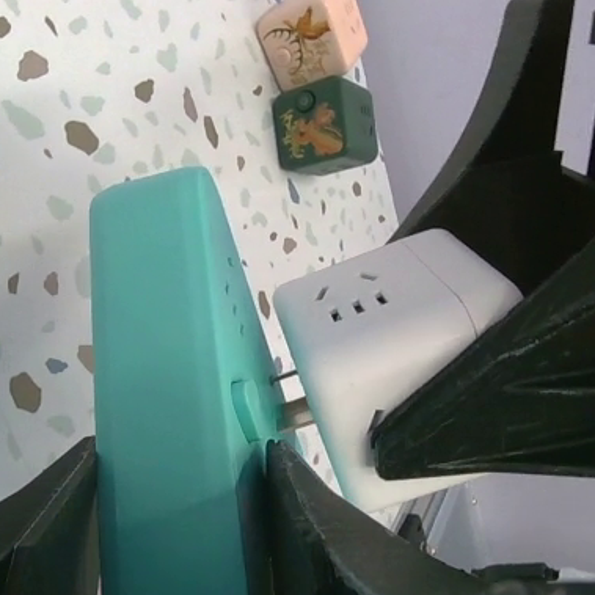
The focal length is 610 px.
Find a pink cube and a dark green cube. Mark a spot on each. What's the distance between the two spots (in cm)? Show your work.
Pink cube: pixel (311, 35), depth ~ 42.5 cm
Dark green cube: pixel (325, 121), depth ~ 42.7 cm
Offset in the image plane ~ 6.1 cm
Depth offset = 42.7 - 42.5 = 0.2 cm
Straight-line distance = sqrt(offset in the image plane**2 + depth offset**2) = sqrt(6.1**2 + 0.2**2) = 6.1 cm
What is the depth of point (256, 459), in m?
0.141
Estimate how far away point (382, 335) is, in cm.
15.1
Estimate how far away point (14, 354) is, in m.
0.264
